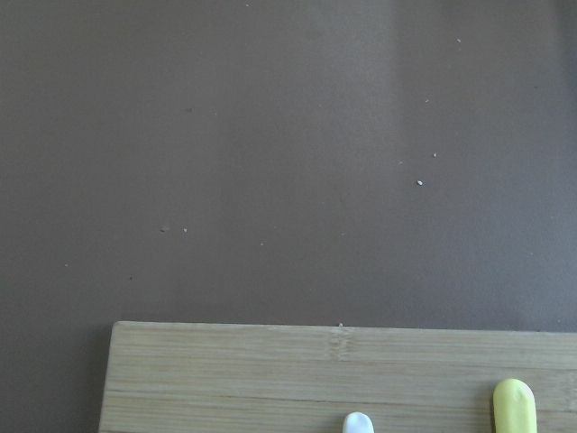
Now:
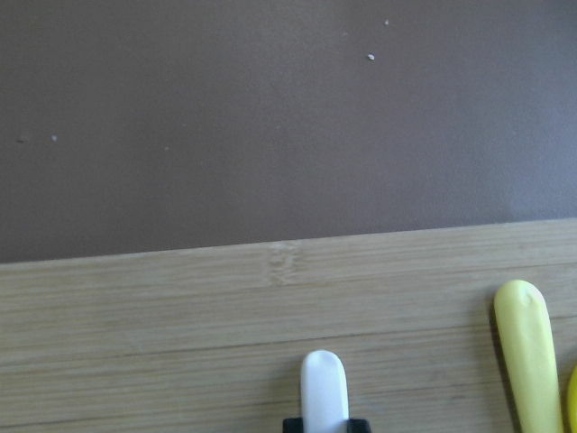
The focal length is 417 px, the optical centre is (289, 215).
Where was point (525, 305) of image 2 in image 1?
[515, 400]
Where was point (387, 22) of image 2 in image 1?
[435, 154]
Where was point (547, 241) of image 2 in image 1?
[544, 349]
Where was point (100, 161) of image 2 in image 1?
[215, 250]
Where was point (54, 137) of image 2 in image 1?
[185, 229]
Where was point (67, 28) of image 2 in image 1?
[197, 147]
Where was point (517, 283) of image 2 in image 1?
[512, 382]
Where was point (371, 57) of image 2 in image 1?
[420, 182]
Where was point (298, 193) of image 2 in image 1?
[355, 287]
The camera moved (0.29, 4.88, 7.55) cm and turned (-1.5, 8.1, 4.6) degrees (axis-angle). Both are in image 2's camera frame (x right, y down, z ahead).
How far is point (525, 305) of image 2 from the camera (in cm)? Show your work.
Match in image 1: (515, 400)
Lens distortion: small
With the camera's turn undone = (515, 400) rotated by (1.5, -8.1, -4.6) degrees = (454, 361)
Parallax in x = 454 - 525 = -71 px
Pixels from centre = 454 - 289 = 165 px
Depth = (focal length * move right - pixels from centre * move ahead) / parallax = (417 * 0.29 - 165 * 7.55) / (-71) = (120.93 - 1245.75) / (-71) = -1124.82 / (-71) = 15.8 cm
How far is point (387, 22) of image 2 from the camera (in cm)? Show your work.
Match in image 1: (435, 154)
Lens distortion: small
With the camera's turn undone = (435, 154) rotated by (1.5, -8.1, -4.6) degrees = (367, 136)
Parallax in y = 136 - 22 = 114 px
Pixels from centre = 136 - 215 = -79 px
Depth = (focal length * move down - pixels from centre * move ahead) / parallax = (417 * 4.88 - (-79) * 7.55) / 114 = (2034.96 - (-596.45)) / 114 = 2631.41 / 114 = 23.1 cm
